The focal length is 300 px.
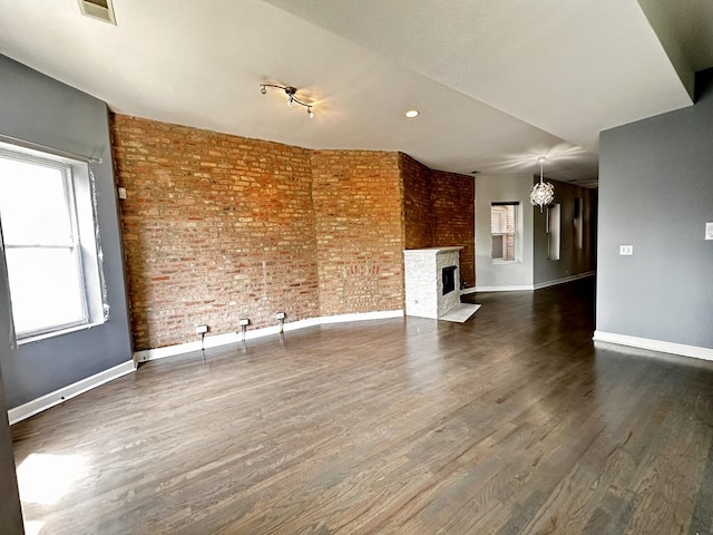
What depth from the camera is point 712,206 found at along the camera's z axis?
3.00 metres

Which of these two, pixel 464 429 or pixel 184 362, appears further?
pixel 184 362

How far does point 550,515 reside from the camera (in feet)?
4.58

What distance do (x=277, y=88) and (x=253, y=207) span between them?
6.12 feet

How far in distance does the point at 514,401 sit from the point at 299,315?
3417 mm

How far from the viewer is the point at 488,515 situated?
1.41 metres

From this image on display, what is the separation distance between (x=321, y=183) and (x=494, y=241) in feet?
17.4

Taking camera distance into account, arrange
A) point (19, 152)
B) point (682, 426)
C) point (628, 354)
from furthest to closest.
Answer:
point (628, 354), point (19, 152), point (682, 426)

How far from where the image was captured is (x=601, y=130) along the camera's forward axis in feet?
11.9

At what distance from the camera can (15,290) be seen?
8.55 ft

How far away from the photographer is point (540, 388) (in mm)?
2594

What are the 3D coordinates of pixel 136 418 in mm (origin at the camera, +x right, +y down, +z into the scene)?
(-1772, 1215, 2412)

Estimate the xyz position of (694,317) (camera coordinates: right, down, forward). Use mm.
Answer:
(3549, 520, 3145)

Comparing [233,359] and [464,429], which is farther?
[233,359]

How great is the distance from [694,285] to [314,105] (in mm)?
4493

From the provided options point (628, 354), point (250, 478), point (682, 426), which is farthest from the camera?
point (628, 354)

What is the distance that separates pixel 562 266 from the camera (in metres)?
8.60

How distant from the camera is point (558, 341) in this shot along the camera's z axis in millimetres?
3803

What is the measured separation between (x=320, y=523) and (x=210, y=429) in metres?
1.21

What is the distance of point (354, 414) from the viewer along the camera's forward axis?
2.31 meters

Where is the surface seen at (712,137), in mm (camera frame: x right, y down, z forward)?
(3513, -1281, 2957)

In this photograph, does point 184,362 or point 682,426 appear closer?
point 682,426

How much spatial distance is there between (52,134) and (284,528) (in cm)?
376
